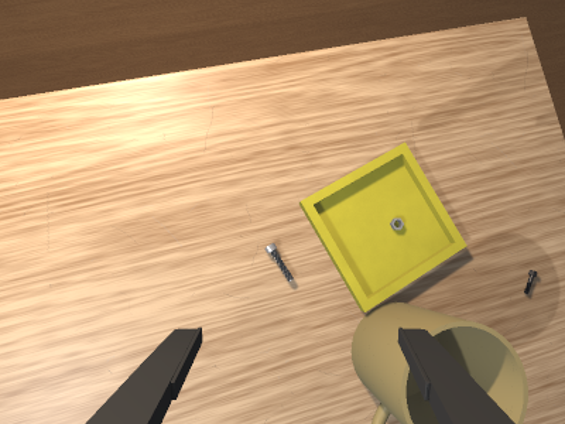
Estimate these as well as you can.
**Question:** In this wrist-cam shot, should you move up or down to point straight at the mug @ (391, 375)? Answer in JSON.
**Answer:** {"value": "down"}

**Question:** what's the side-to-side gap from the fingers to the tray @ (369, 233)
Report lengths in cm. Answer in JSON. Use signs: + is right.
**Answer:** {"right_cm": 6.0}

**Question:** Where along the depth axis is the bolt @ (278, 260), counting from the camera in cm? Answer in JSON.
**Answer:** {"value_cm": 31.2}

